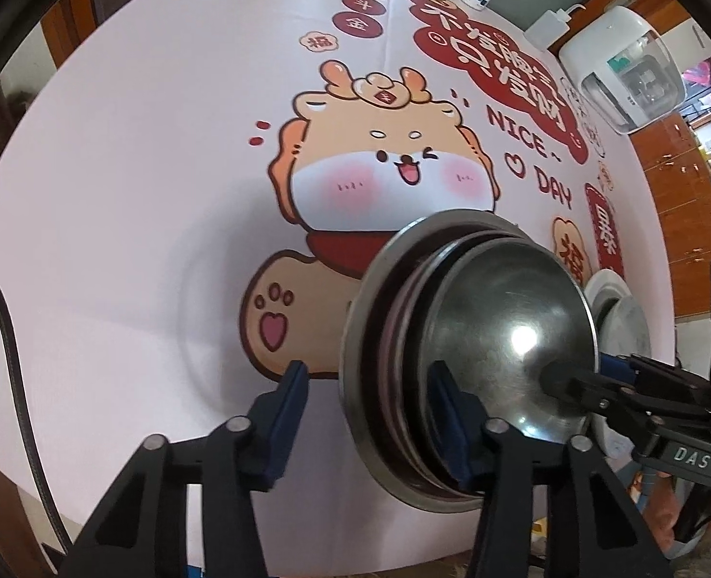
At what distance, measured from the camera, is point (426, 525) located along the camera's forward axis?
0.490 feet

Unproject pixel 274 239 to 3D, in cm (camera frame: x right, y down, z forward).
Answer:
(-4.4, -2.7, 15.5)

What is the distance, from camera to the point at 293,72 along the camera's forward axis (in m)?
0.18

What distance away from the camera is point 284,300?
15.1 cm

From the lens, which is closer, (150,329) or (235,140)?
(150,329)

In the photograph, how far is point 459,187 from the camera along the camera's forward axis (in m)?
0.20

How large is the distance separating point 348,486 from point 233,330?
10.8cm

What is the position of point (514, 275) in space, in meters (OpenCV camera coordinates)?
(0.072, -0.006, 0.121)

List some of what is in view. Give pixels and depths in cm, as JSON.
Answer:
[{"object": "table", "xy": [148, 183], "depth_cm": 13.7}]

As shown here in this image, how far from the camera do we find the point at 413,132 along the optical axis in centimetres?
20.2

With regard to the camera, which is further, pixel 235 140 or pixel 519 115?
pixel 519 115

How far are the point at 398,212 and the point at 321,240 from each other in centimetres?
5.4

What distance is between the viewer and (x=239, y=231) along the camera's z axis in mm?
150

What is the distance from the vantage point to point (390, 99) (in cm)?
20.3

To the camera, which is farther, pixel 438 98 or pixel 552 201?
pixel 552 201

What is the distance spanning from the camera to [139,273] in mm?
129

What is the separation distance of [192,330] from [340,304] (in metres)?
0.08

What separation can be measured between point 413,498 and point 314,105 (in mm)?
237
